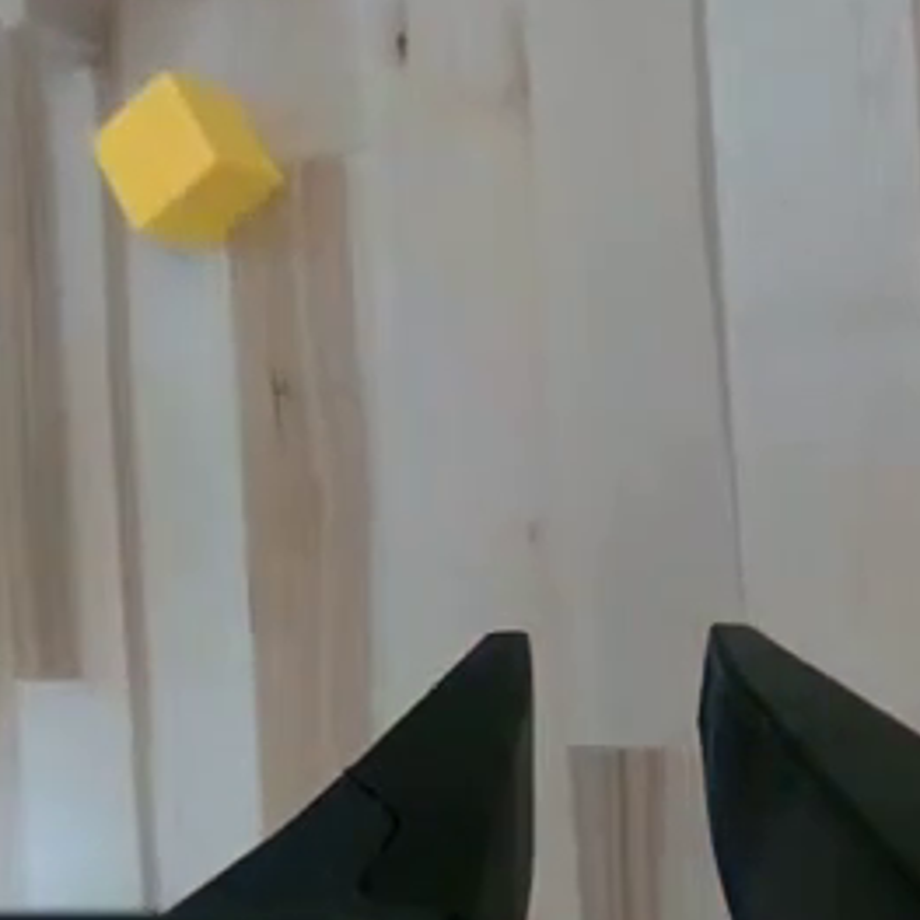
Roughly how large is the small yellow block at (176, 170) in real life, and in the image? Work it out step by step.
True size ≈ 4.2 cm
Opposite edges: (128, 219), (242, 105)
Size in the image = √((242 − 128)² + (219 − 105)²) = 161 px
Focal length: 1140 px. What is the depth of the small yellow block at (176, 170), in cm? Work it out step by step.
Distance from the camera = focal length × true size ÷ size in the image = 1140 × 4.2 ÷ 161 = 29.7 cm
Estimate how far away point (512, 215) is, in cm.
27.6
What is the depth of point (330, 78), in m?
0.29
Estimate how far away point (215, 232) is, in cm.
30.3
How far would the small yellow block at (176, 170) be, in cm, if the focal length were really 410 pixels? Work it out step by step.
Distance from the camera = focal length × true size ÷ size in the image = 410 × 4.2 ÷ 161 = 10.7 cm
